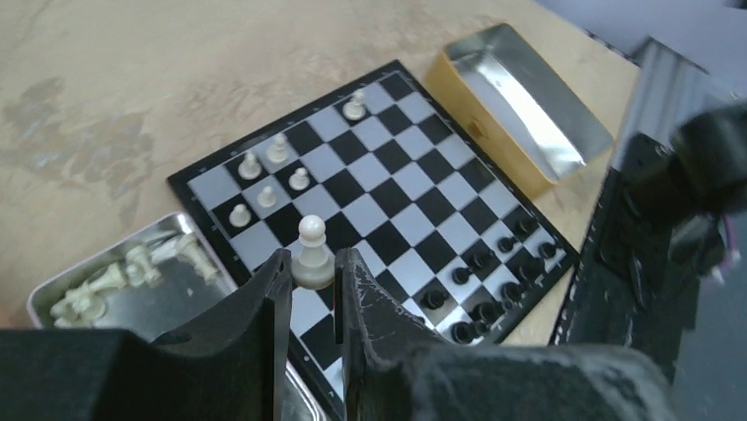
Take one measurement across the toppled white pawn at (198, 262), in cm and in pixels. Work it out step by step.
True size ≈ 4.2 cm
Edges: (181, 237), (211, 281)
Size in the image = sqrt((211 - 181)^2 + (281 - 237)^2) = 53 px
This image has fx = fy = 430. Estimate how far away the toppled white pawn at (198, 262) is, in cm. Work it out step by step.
Distance = focal length * true size / size in the image = 430 * 4.2 / 53 = 34.1 cm
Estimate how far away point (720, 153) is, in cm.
35.8
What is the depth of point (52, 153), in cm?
36.8
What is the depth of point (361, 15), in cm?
52.3
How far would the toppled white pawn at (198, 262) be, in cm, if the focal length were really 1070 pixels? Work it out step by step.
Distance = focal length * true size / size in the image = 1070 * 4.2 / 53 = 84.8 cm
